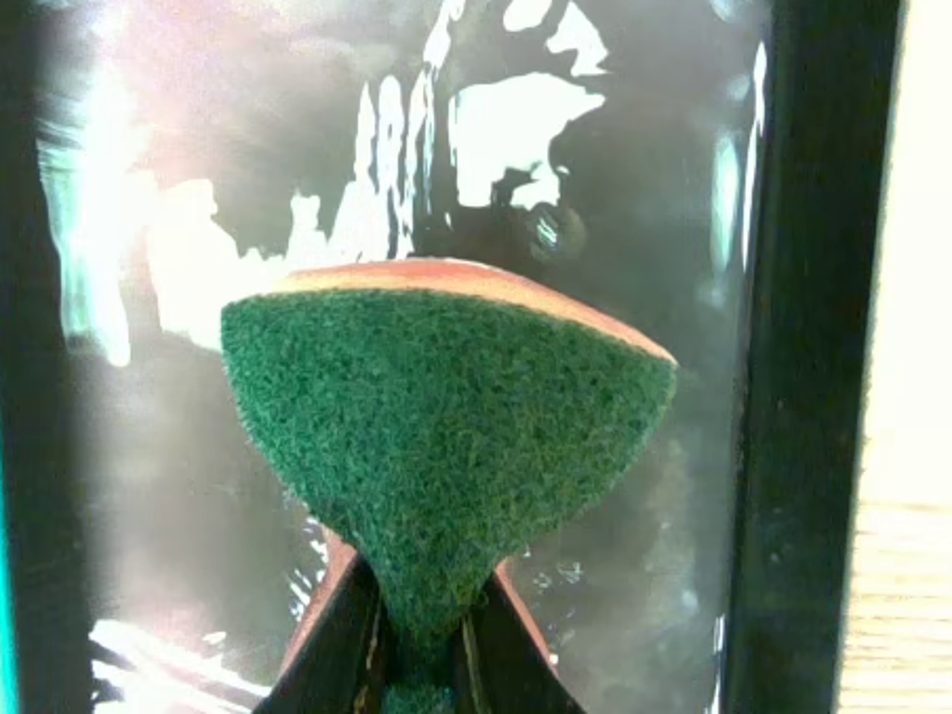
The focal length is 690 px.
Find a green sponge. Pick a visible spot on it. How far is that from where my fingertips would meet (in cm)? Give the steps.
Where the fingertips would meet: at (415, 583), depth ≈ 9.5 cm
Green sponge: at (453, 411), depth ≈ 7.5 cm
Forward = object depth − fingertip depth = 7.5 − 9.5 = -2.0 cm
Right of the fingertips ≈ 0.4 cm
Down from the fingertips ≈ -2.6 cm
Distance = √(forward² + right² + down²) = √((-2.0)² + 0.4² + (-2.6)²) = 3.3 cm
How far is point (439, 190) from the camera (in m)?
0.178
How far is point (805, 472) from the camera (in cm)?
16.0
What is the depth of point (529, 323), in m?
0.077
